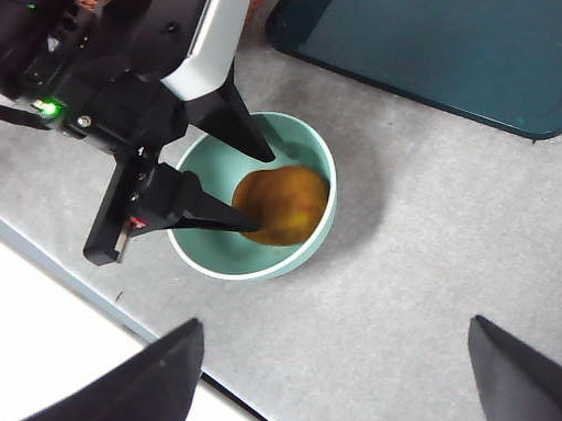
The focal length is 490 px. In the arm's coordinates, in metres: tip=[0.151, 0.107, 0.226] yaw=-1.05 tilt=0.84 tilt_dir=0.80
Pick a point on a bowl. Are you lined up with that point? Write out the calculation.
Bowl: pixel (213, 262)
Where the gripper would land if lowered vertically: (433, 396)
Gap right in the image ~ -0.131 m
Gap up in the image ~ 0.080 m
Image right, in the arm's axes = (cos(yaw), sin(yaw)) = (cos(-1.05), sin(-1.05)) = (0.498, -0.867)
Image up, in the arm's axes = (-sin(yaw), cos(yaw)) = (0.867, 0.498)
Move = gap right * image right + gap up * image up = -0.131 * (0.498, -0.867) + 0.080 * (0.867, 0.498) = (0.004, 0.153) m
Target = tip + move = (0.151, 0.107) + (0.004, 0.153) = (0.155, 0.260) m
Distance to move = sqrt(0.004**2 + 0.153**2) = 0.153 m
Lined up (within 0.02 m)? 0.153 >= 0.02, so no
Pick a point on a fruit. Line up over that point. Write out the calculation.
Fruit: pixel (292, 204)
Where the gripper would land if lowered vertically: (433, 396)
Gap right in the image ~ -0.078 m
Gap up in the image ~ 0.117 m
Image right, in the arm's axes = (cos(yaw), sin(yaw)) = (cos(-1.05), sin(-1.05)) = (0.498, -0.867)
Image up, in the arm's axes = (-sin(yaw), cos(yaw)) = (0.867, 0.498)
Move = gap right * image right + gap up * image up = -0.078 * (0.498, -0.867) + 0.117 * (0.867, 0.498) = (0.063, 0.126) m
Target = tip + move = (0.151, 0.107) + (0.063, 0.126) = (0.214, 0.233) m
Distance to move = sqrt(0.063**2 + 0.126**2) = 0.141 m
Lined up before the move (within 0.02 m)? 0.141 >= 0.02, so no
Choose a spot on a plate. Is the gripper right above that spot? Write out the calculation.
Plate: pixel (459, 34)
Where the gripper would land if lowered vertically: (433, 396)
Gap right in the image ~ 0.040 m
Gap up in the image ~ 0.265 m
Image right, in the arm's axes = (cos(yaw), sin(yaw)) = (cos(-1.05), sin(-1.05)) = (0.498, -0.867)
Image up, in the arm's axes = (-sin(yaw), cos(yaw)) = (0.867, 0.498)
Move = gap right * image right + gap up * image up = 0.040 * (0.498, -0.867) + 0.265 * (0.867, 0.498) = (0.250, 0.097) m
Target = tip + move = (0.151, 0.107) + (0.250, 0.097) = (0.401, 0.204) m
Distance to move = sqrt(0.250**2 + 0.097**2) = 0.268 m
Lined up (within 0.02 m)? 0.268 >= 0.02, so no
